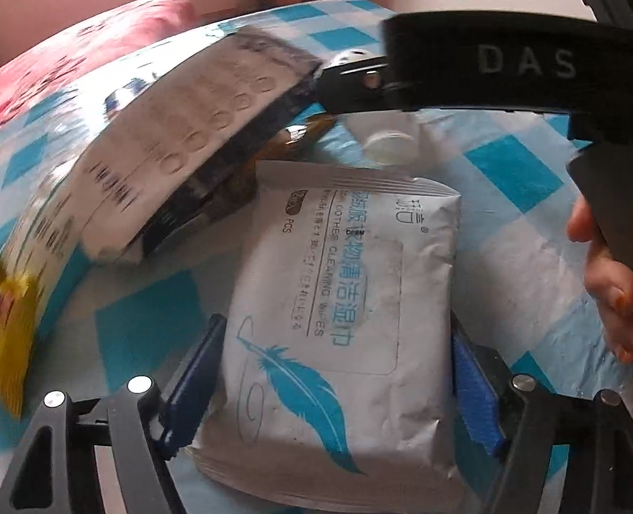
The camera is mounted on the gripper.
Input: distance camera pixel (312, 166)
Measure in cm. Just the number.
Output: 13.9
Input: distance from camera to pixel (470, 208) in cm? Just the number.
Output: 16.2
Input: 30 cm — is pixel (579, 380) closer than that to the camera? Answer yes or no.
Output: yes
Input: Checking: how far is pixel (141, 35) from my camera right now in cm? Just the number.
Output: 61.0
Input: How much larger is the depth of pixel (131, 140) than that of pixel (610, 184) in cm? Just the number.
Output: 4.1
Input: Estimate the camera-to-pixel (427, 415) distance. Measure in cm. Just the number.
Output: 8.4
